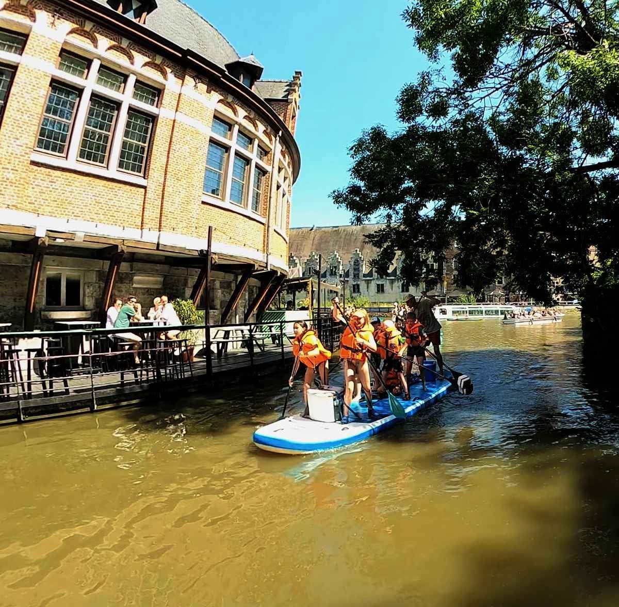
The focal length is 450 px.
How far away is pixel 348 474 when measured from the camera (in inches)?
217

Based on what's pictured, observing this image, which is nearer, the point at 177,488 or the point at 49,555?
the point at 49,555

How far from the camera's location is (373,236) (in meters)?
11.5

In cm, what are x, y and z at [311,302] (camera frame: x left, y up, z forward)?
(-10, 7, 2539)

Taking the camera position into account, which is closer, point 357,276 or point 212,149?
point 212,149

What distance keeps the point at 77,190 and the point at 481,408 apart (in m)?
10.8

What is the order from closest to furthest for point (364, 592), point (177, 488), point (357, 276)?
point (364, 592) → point (177, 488) → point (357, 276)

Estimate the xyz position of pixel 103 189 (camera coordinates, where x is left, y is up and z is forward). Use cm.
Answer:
(548, 302, 1189)

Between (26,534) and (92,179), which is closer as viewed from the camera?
(26,534)

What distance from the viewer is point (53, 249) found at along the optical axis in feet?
36.3

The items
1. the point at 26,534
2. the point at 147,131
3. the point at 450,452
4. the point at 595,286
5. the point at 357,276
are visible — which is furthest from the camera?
the point at 357,276

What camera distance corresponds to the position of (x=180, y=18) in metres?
16.6

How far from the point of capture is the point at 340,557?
3773 millimetres

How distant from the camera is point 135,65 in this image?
1240 centimetres

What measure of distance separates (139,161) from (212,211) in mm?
2718

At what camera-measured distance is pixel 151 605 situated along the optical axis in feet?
10.5

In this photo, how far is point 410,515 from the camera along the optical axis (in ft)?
14.6

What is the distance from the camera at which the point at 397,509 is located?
4590 millimetres

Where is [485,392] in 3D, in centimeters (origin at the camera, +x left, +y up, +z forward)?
(-414, -209, 1052)

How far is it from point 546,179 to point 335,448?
6.57m

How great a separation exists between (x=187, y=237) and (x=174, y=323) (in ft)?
10.0

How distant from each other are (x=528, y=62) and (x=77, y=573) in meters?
11.7

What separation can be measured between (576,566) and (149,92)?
14383 mm
